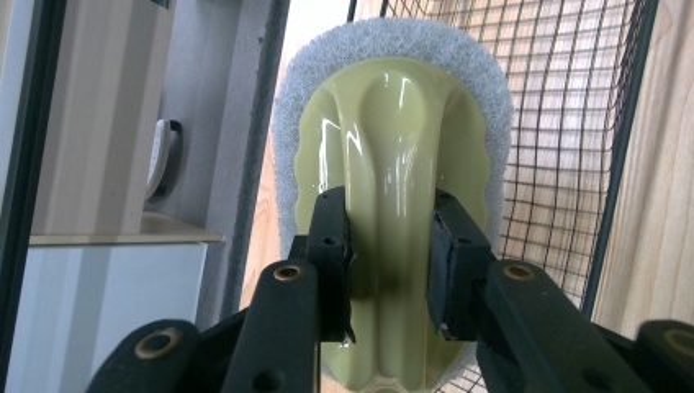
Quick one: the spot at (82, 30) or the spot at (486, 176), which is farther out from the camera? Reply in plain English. The spot at (82, 30) is the more distant one.
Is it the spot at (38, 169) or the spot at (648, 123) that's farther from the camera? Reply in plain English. That would be the spot at (38, 169).
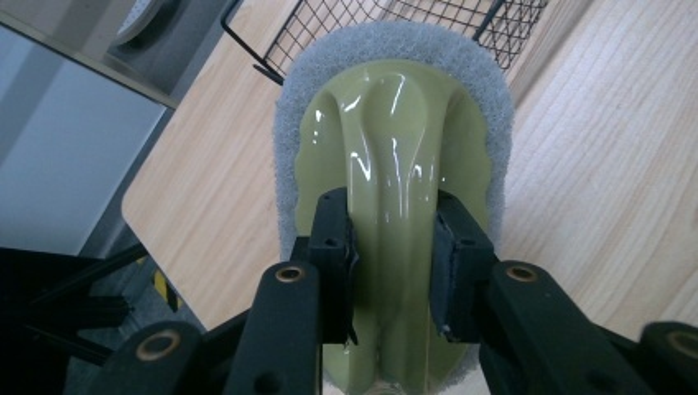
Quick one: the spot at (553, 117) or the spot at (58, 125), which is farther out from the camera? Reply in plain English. The spot at (58, 125) is the more distant one.
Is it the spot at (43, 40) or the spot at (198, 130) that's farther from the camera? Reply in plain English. That would be the spot at (43, 40).
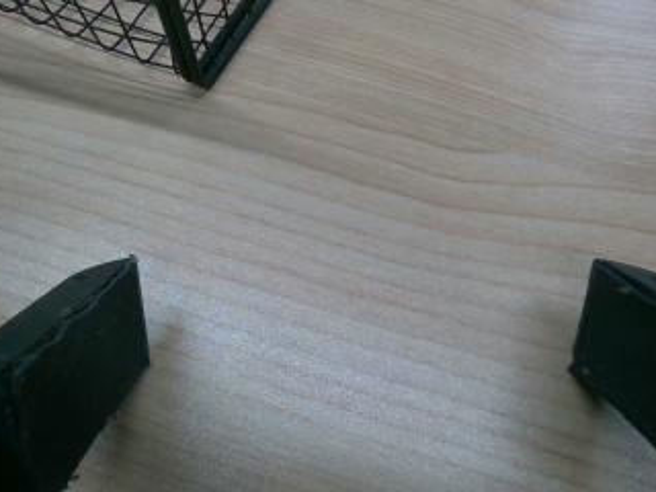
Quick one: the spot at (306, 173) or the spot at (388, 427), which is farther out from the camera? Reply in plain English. The spot at (306, 173) is the more distant one.
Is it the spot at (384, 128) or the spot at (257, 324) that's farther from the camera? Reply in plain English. That would be the spot at (384, 128).
